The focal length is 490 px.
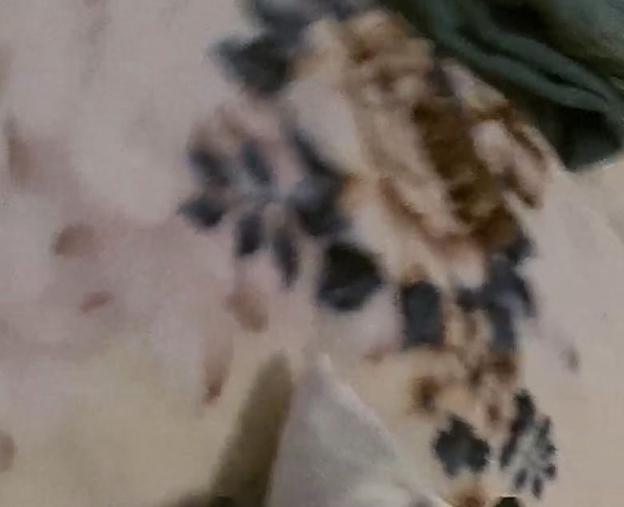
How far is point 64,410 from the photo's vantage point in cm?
10.9

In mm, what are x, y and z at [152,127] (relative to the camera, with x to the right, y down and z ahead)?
(-49, -41, 144)

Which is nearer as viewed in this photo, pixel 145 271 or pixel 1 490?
pixel 1 490

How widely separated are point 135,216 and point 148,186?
0.010 m

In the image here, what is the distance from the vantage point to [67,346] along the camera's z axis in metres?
0.115

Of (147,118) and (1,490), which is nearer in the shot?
(1,490)

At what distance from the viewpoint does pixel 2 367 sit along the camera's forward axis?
10.4 centimetres

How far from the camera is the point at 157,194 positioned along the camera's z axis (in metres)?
0.138

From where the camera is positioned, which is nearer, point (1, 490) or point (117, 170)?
point (1, 490)

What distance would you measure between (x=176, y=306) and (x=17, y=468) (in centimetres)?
6.1

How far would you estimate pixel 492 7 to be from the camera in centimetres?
21.4

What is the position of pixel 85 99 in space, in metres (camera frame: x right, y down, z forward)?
(-0.069, -0.050, 0.136)

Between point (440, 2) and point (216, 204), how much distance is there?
0.518ft

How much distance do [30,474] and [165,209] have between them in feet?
0.263

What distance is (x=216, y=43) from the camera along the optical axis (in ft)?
0.539

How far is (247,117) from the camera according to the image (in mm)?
161

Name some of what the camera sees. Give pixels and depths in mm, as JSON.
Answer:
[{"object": "floral blanket", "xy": [62, 216], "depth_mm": 124}]

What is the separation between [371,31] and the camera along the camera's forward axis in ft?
0.667
